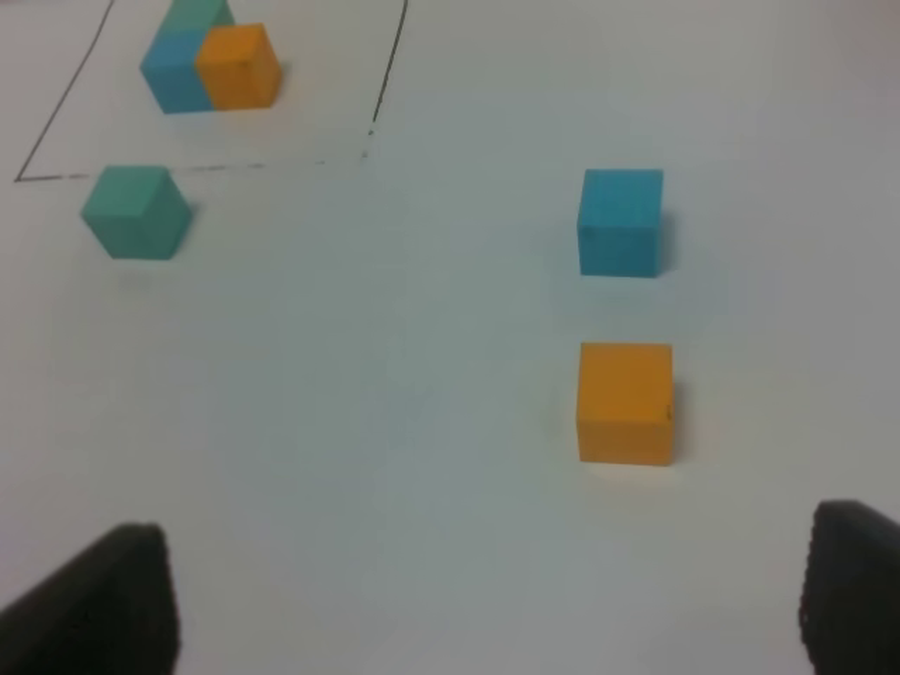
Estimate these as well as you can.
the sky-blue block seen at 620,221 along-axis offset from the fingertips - 29.9 centimeters
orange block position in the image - 626,402
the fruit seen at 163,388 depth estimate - no fruit in view
